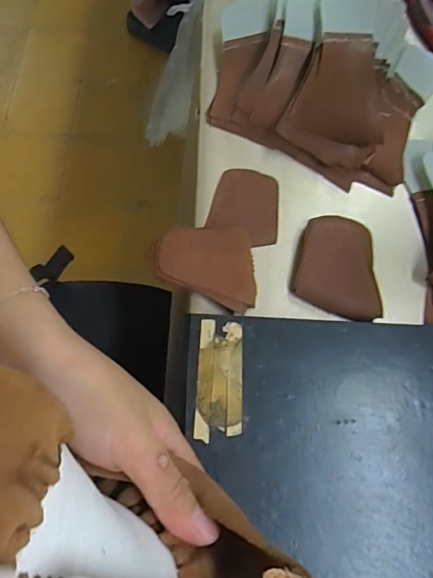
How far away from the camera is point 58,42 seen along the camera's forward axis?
116.6 centimetres

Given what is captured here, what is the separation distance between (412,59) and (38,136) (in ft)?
3.550

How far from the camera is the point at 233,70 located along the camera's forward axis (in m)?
0.401

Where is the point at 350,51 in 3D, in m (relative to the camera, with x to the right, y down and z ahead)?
(0.115, -0.204, 0.364)

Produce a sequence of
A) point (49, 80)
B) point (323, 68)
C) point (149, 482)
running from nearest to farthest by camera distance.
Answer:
point (149, 482) → point (323, 68) → point (49, 80)

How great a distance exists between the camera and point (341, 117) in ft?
1.216

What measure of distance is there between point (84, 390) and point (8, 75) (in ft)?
4.396

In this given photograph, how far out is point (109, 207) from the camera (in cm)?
118.4

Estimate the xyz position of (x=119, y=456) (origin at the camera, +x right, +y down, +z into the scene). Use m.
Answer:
(-0.044, 0.075, 0.201)

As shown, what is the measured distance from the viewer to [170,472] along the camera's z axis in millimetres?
209

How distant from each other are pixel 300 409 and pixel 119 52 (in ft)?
4.423

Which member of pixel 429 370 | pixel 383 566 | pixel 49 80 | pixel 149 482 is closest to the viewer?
pixel 149 482

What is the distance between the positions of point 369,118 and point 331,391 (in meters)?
0.226

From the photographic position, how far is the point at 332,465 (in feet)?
1.009

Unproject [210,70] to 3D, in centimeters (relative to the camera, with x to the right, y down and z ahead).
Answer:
(-0.6, -21.9, 41.7)

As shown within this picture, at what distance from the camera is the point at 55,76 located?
119.5 centimetres

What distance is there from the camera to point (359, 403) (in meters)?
0.319

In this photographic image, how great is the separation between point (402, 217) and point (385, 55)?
5.81 inches

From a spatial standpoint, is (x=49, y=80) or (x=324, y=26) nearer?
(x=324, y=26)

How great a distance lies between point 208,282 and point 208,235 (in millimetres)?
41

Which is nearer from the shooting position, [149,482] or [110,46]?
[149,482]

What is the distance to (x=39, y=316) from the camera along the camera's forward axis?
216mm

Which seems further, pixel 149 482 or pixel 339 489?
pixel 339 489
